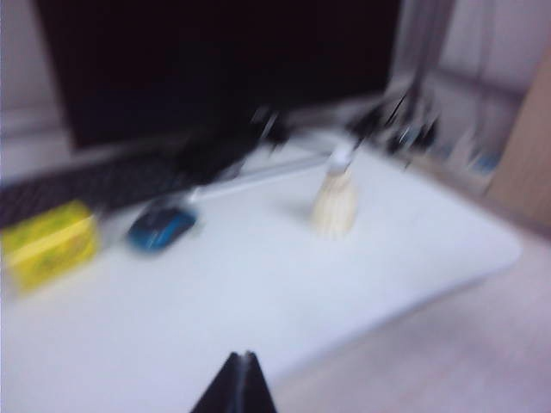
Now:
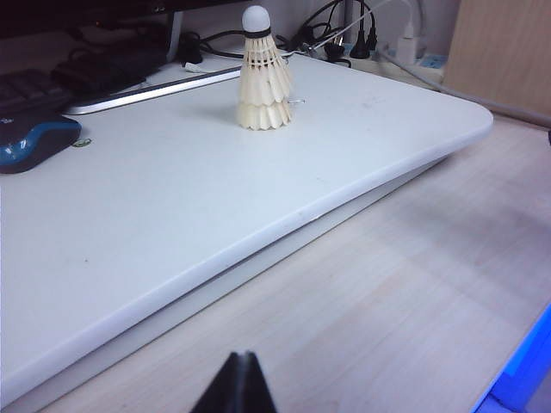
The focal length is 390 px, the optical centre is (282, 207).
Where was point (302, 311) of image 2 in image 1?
[345, 396]
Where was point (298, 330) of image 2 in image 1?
out of view
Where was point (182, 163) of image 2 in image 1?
[270, 260]
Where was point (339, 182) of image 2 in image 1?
[385, 300]
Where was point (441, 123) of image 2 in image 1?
[474, 250]
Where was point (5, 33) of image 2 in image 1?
[153, 136]
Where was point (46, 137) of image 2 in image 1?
[179, 228]
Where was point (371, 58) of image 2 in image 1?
[428, 154]
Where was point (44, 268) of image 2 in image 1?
[184, 342]
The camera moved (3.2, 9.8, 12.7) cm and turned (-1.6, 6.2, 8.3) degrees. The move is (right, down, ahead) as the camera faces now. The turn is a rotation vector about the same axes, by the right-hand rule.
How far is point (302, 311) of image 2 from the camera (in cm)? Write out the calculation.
Same point in image 1: (345, 396)
Lens distortion: small
With the camera's turn undone = (345, 396) rotated by (1.6, -6.2, -8.3) degrees = (327, 372)
Shift in y = 372 - 311 = 61 px
Pixels from centre = 372 - 207 = 165 px
Depth = (focal length * move down - pixels from centre * move ahead) / shift = (390 * 9.8 - 165 * 12.7) / 61 = (3822 - 2095.5) / 61 = 1726.5 / 61 = 28.3 cm
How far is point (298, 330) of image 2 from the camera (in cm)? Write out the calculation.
Same point in image 1: out of view, so can't triangulate
Depth by eye ~ 27.5 cm
